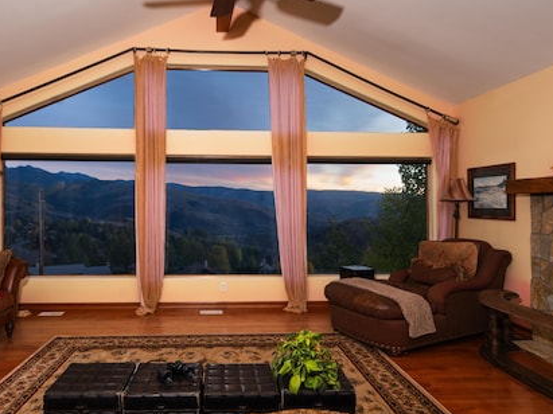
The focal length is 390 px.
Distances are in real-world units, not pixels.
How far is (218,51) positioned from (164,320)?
358cm

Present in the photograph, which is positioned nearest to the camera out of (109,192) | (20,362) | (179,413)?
(179,413)

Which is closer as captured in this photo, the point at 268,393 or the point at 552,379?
the point at 268,393

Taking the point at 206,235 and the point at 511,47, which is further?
the point at 206,235

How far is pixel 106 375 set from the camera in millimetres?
2130

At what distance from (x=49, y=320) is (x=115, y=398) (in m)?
3.03

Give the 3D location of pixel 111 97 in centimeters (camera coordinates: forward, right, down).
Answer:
(510, -227, -149)

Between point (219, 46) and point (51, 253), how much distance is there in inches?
144

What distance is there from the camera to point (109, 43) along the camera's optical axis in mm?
4967

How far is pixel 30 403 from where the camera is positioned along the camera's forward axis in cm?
241

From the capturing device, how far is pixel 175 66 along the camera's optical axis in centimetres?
522

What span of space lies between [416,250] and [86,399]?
16.1ft

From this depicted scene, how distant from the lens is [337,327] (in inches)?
166

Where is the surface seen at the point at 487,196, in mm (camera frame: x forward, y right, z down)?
(5031, 2491, -109)

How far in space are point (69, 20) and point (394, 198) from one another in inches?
186

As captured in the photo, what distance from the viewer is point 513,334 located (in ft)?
14.4

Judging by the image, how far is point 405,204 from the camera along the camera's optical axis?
5849mm

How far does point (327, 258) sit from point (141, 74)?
3.56m

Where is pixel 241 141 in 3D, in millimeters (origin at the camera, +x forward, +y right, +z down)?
(5219, -496, -869)

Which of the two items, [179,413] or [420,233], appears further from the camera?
[420,233]

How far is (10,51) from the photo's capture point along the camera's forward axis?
407cm

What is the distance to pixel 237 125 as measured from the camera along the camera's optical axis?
5.33 m

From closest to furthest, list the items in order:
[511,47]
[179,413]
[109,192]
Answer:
[179,413]
[511,47]
[109,192]
